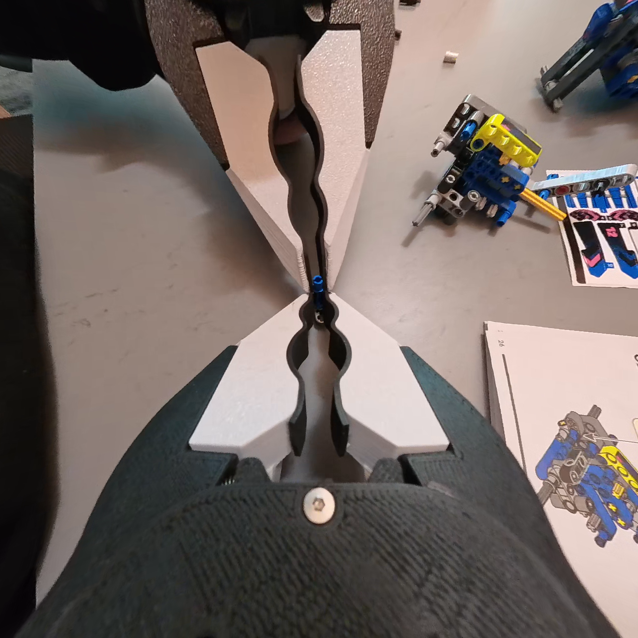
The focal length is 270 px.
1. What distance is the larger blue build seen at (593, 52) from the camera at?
170 mm
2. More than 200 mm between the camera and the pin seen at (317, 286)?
no
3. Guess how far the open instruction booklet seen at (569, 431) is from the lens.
124 mm
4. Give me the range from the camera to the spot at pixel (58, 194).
204 mm
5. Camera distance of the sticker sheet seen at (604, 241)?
160 mm
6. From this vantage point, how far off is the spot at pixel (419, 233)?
172 mm
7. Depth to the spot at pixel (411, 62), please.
222 mm
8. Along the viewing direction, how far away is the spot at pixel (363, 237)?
174 mm
